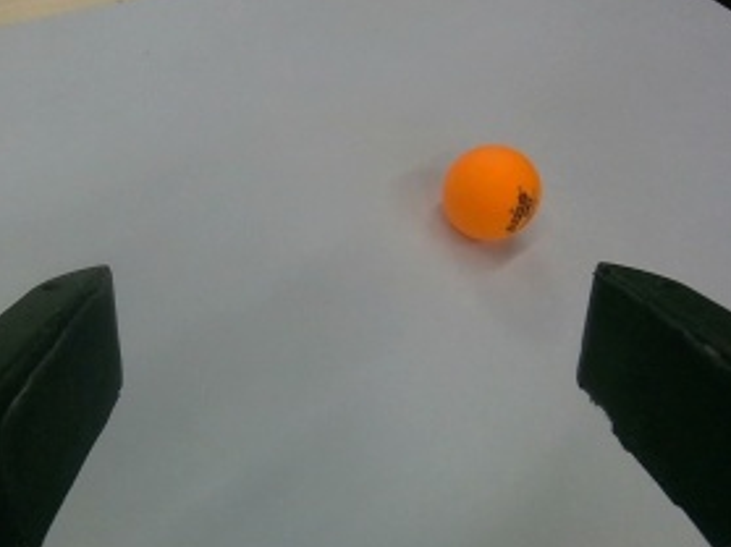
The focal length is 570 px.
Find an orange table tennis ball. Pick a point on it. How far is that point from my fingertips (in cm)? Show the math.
Where the fingertips would meet: at (342, 297), depth: about 11.4 cm
Orange table tennis ball: at (491, 184), depth: about 22.4 cm
Ahead = object depth - fingertip depth = 22.4 - 11.4 = 11.0 cm
Right of the fingertips: about 6.8 cm
Down from the fingertips: about -3.7 cm
Total distance = sqrt(ahead^2 + right^2 + down^2) = sqrt(11.0^2 + 6.8^2 + (-3.7)^2) = 13.5 cm
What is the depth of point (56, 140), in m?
0.249
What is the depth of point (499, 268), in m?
0.245
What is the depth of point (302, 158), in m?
0.264
